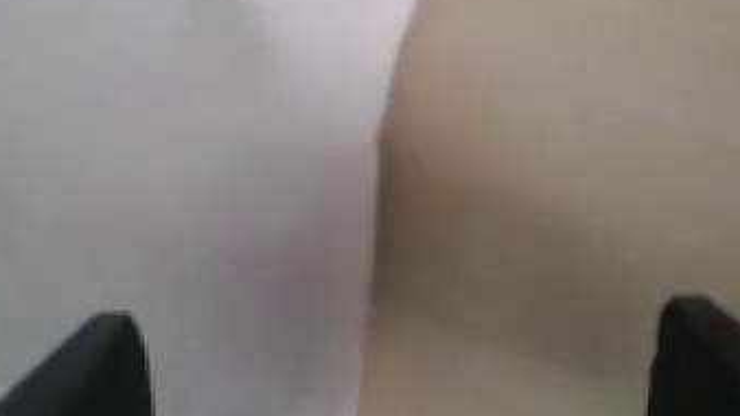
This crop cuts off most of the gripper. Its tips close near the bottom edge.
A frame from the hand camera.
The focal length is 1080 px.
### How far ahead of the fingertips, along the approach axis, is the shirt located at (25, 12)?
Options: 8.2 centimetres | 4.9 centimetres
8.2 centimetres

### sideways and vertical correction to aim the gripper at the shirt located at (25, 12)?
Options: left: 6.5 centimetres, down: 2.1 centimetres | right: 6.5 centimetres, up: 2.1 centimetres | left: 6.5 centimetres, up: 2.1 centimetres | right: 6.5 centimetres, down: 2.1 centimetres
left: 6.5 centimetres, up: 2.1 centimetres

